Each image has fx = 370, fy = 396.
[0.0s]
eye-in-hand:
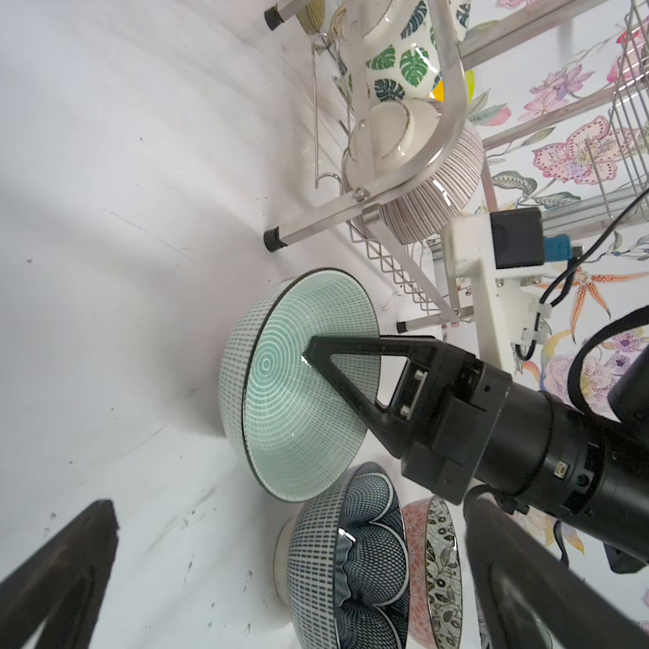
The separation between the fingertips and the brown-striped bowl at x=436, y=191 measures 237 mm.
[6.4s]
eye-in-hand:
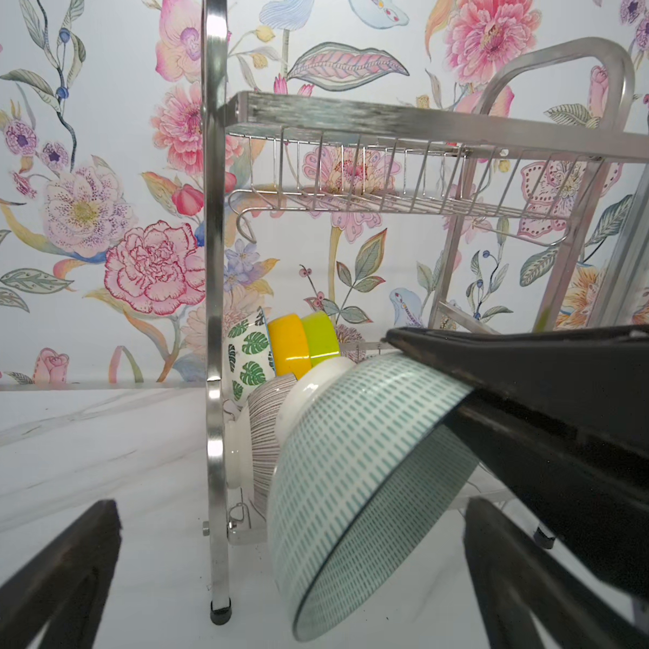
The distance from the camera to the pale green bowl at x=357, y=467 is 94 mm.
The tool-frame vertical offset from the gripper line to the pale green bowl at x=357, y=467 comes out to 13 mm up.
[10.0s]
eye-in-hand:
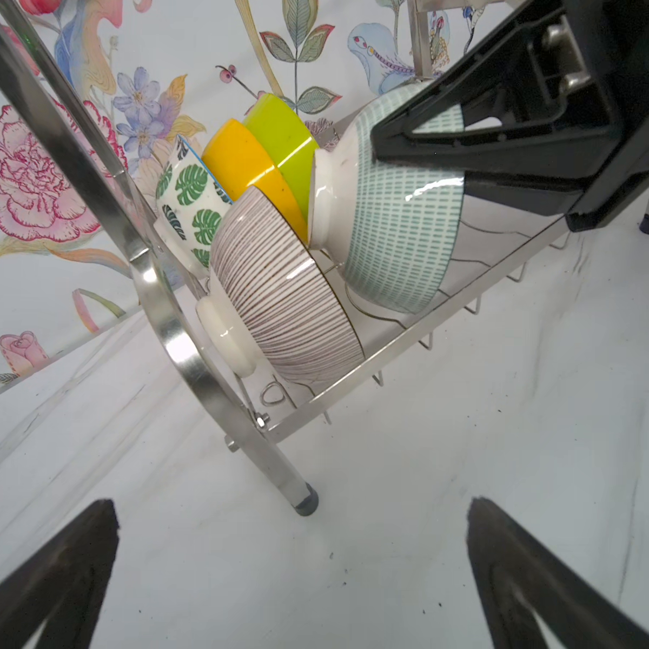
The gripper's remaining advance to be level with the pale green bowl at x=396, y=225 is 97 mm.
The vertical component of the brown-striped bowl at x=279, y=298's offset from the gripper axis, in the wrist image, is 22 mm up.
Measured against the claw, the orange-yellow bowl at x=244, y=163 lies left.
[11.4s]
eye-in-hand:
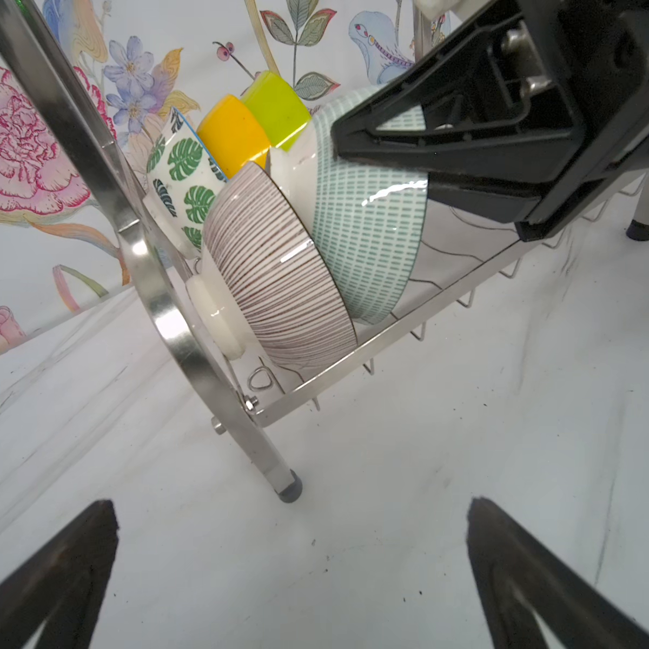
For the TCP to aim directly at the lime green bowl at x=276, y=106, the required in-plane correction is 7 mm to the left and 96 mm up.
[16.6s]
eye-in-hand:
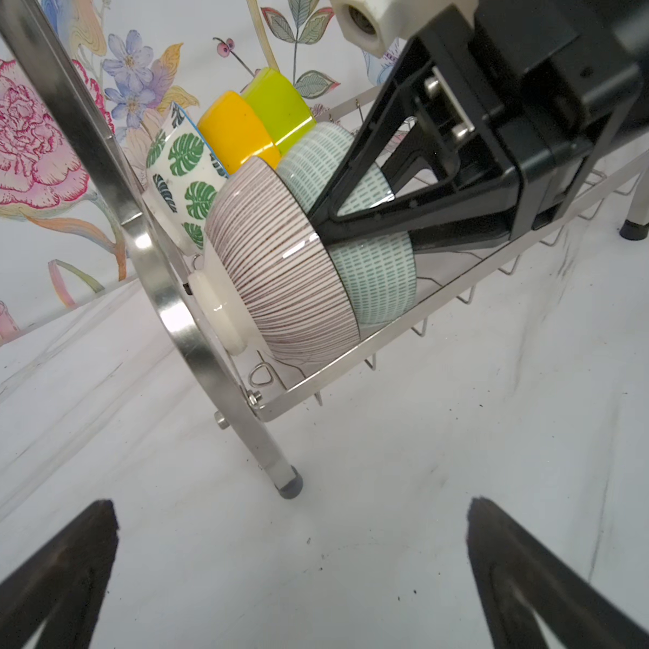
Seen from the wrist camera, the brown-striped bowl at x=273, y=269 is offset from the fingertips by 6 mm to the left.
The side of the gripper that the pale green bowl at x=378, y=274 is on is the right.
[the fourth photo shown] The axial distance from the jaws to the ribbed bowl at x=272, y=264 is 86 mm.
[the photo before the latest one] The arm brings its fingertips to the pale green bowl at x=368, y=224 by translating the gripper 32 mm to the right, 53 mm up and 84 mm forward.
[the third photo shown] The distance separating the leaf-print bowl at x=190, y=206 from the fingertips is 206 mm.
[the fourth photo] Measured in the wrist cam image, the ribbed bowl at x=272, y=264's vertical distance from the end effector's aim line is 37 mm up.
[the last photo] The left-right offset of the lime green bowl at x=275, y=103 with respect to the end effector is 8 mm to the left.
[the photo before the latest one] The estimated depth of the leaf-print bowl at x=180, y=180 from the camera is 237 mm.
